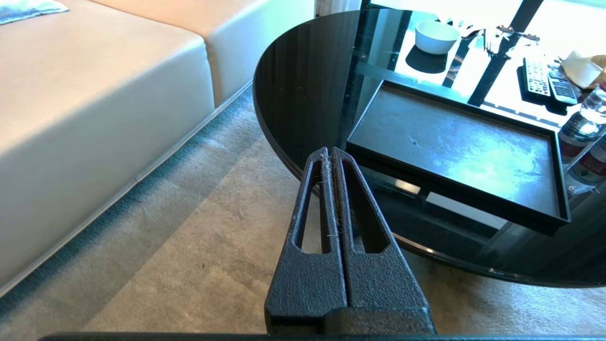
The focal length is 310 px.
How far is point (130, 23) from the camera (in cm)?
89.2
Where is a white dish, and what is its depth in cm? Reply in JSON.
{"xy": [436, 34], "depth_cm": 87.0}
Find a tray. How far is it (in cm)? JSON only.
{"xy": [478, 157], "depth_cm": 55.1}
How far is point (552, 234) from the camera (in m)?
0.453
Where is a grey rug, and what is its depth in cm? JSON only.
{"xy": [164, 269], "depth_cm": 83.6}
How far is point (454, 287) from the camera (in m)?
0.847
